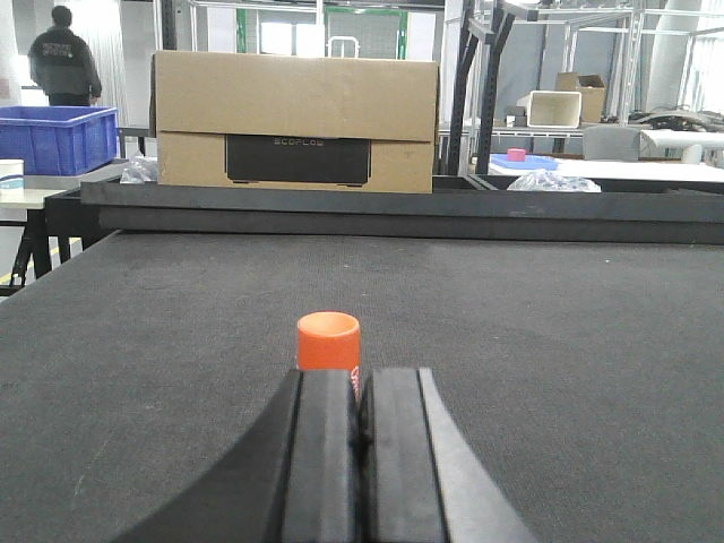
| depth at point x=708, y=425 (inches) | 16 |
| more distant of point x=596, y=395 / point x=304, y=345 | point x=596, y=395 |
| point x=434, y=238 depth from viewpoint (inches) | 36 |
